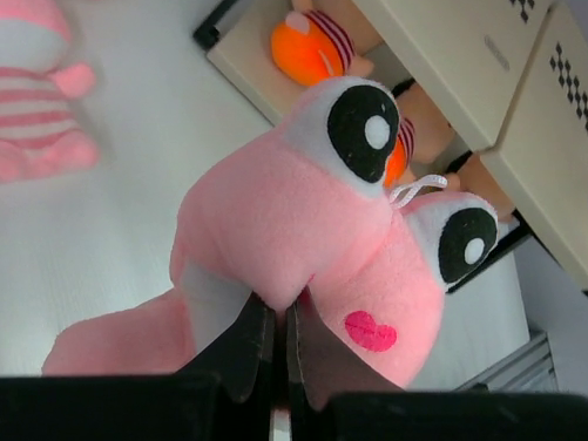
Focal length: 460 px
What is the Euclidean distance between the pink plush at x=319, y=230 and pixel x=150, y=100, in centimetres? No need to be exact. Approximately 42cm
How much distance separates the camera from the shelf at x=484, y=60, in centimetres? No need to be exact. Approximately 44cm
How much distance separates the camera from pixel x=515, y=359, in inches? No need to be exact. Approximately 32in
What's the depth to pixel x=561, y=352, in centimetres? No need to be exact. Approximately 87cm
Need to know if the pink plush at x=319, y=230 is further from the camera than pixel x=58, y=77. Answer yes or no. No
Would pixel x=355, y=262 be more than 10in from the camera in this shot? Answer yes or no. No
